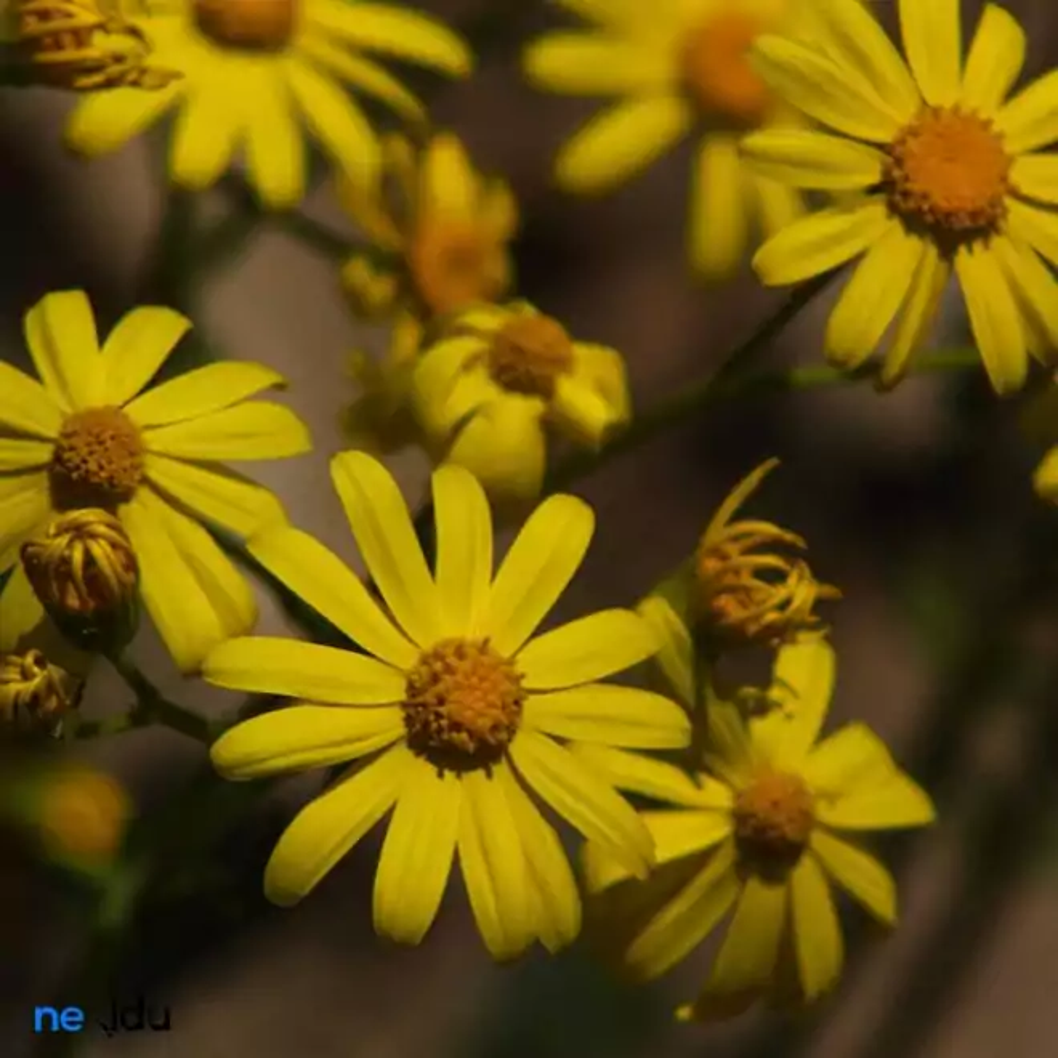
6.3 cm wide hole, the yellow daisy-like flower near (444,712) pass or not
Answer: Yes
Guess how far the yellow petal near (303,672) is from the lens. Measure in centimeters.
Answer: 12 cm, roughly.
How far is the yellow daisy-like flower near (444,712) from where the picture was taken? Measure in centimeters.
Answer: Roughly 13 cm from the viewpoint.
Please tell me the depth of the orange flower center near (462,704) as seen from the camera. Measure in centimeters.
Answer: 13 cm from the camera.
